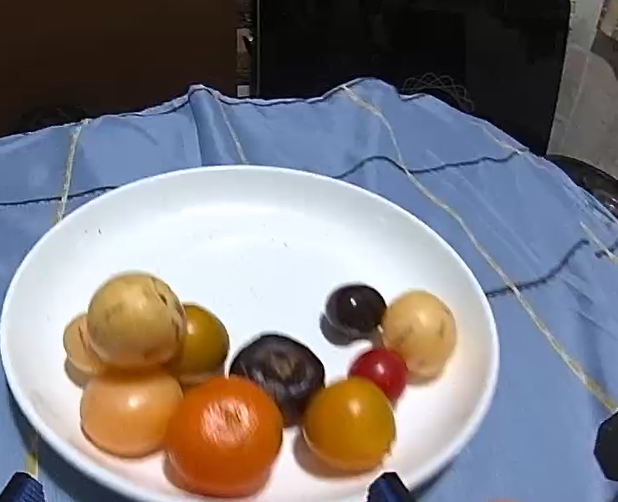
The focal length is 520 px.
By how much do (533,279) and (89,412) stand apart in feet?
1.05

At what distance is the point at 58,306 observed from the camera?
0.828ft

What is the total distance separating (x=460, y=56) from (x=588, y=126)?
552 millimetres

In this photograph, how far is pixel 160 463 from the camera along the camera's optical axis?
19.0cm

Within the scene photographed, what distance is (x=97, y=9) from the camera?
3.294ft

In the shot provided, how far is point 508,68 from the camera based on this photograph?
1377mm

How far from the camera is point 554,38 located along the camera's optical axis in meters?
1.38

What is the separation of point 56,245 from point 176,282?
0.246ft

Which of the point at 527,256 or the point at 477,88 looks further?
the point at 477,88

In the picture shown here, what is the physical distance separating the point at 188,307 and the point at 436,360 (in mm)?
124

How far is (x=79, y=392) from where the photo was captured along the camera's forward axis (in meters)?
0.21

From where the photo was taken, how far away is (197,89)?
20.36 inches

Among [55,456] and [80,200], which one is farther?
[80,200]

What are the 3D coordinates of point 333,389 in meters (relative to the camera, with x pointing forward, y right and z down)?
(0.201, 0.010, 0.055)

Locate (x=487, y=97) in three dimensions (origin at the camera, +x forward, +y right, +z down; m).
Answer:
(1.398, 0.530, -0.459)

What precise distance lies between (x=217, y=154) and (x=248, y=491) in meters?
0.32

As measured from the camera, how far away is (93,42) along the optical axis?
1.03m

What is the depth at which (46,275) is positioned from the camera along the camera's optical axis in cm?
25.8

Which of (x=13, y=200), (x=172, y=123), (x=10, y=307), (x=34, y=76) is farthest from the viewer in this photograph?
(x=34, y=76)

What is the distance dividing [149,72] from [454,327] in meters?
1.08

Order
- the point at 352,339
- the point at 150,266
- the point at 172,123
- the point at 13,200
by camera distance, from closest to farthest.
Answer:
the point at 352,339 → the point at 150,266 → the point at 13,200 → the point at 172,123

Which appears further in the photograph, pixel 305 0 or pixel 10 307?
pixel 305 0

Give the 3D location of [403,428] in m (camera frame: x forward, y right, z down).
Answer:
(0.231, 0.047, 0.081)
